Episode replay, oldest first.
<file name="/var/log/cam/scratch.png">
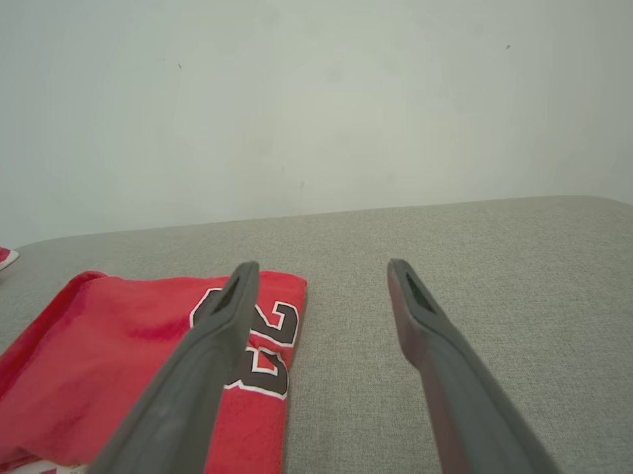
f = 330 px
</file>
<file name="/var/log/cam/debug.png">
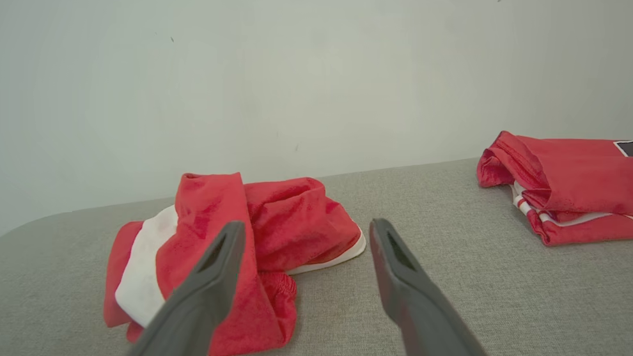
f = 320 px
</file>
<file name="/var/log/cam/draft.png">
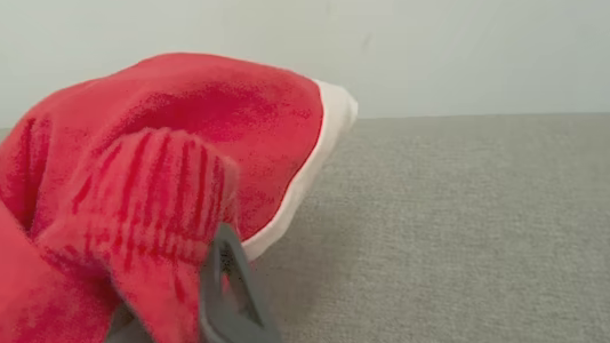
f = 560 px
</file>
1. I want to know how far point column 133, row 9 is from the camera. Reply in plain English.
About 59.3 cm from the camera.
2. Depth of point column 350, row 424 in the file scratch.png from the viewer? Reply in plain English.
It's 18.7 cm away.
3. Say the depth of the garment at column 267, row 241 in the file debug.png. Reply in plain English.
Close to 21.9 cm.
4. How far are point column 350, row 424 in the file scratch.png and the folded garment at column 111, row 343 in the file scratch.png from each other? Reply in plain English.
The distance is about 17.7 cm.
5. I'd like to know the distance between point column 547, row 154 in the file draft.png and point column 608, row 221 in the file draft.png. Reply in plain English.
7.0 cm or so.
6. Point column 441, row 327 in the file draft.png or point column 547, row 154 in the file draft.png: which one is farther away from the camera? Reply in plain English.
Point column 547, row 154 in the file draft.png sits farther back.
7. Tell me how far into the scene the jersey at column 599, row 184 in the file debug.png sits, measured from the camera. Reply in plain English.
26.0 cm from the camera.
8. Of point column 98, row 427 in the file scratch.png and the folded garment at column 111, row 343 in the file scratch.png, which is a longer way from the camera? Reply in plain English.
The folded garment at column 111, row 343 in the file scratch.png is deeper.
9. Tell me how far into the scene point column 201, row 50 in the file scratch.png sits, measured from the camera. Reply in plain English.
That's 60.6 cm.
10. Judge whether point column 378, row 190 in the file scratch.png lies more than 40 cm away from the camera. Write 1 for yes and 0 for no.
1
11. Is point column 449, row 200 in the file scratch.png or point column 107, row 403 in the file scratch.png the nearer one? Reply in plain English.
The closer one is point column 107, row 403 in the file scratch.png.
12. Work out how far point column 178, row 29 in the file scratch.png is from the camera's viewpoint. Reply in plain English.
The camera is 59.8 cm from point column 178, row 29 in the file scratch.png.
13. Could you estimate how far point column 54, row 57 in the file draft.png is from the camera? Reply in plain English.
Point column 54, row 57 in the file draft.png sits about 63.9 cm away.
